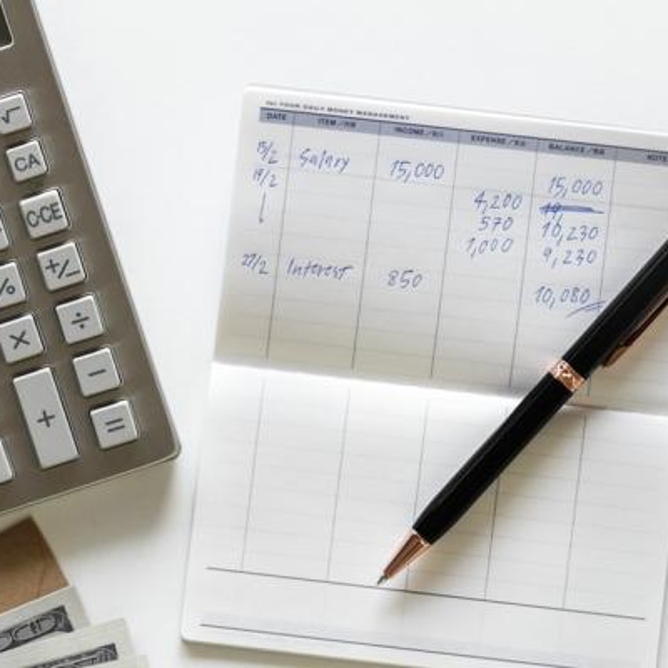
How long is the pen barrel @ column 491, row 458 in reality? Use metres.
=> 0.061 m
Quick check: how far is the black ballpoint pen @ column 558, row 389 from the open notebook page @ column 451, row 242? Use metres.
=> 0.053 m
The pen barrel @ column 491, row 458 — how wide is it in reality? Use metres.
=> 0.010 m
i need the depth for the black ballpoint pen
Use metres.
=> 0.514 m
